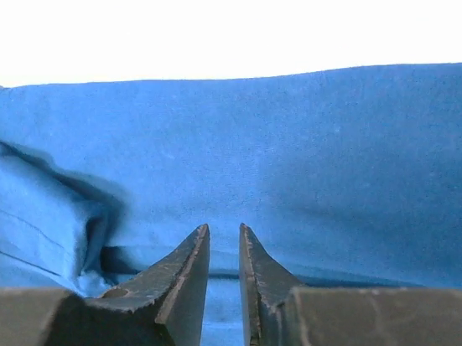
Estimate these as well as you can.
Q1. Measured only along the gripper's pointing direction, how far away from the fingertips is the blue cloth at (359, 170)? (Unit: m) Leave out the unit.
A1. 0.026

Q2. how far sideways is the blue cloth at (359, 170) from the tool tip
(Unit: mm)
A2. right by 63

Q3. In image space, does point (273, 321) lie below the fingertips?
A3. yes

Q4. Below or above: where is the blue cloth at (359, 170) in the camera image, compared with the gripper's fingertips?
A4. above

